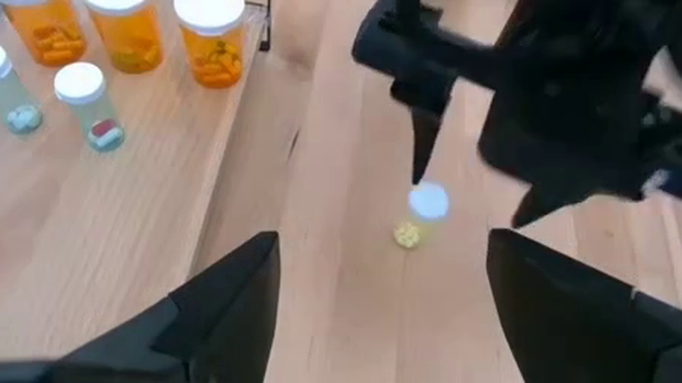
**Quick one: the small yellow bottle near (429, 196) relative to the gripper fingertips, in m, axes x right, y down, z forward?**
(0.043, 0.000, 0.217)

